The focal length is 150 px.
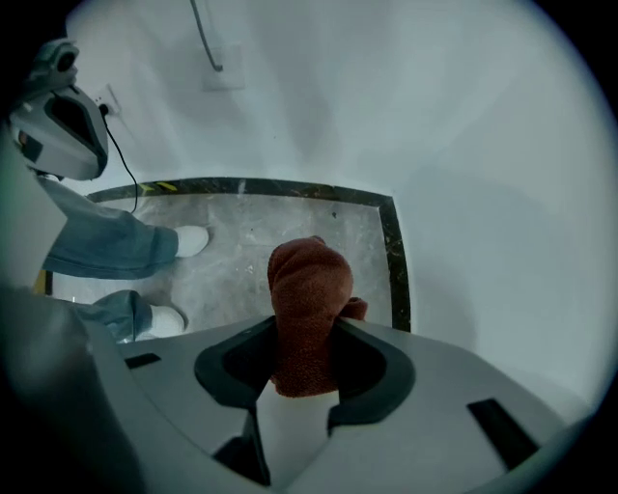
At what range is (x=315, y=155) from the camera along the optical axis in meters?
0.391

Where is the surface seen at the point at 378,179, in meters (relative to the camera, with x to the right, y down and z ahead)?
(0.253, -0.243, 0.484)

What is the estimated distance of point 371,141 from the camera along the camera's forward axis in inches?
13.26

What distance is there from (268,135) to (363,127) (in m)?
0.242

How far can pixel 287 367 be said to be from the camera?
78 millimetres

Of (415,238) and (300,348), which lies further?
(415,238)

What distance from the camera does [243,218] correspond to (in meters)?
0.479

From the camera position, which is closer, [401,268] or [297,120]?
[297,120]

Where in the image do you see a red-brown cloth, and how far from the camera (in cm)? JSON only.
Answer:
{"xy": [307, 285], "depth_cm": 9.8}

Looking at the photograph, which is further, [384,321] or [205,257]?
[384,321]

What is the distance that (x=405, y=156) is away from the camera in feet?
1.218

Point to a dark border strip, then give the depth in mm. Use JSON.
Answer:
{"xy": [391, 260], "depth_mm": 538}

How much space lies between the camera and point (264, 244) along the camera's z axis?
0.472 m

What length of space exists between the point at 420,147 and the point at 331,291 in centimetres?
51.0

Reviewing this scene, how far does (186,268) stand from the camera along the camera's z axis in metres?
0.393

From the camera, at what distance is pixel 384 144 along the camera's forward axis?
0.340 metres

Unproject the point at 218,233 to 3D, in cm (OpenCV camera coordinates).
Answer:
(-30.8, -4.2, 44.8)

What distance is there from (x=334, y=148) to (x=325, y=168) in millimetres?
81

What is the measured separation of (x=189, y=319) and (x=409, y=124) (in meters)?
0.847
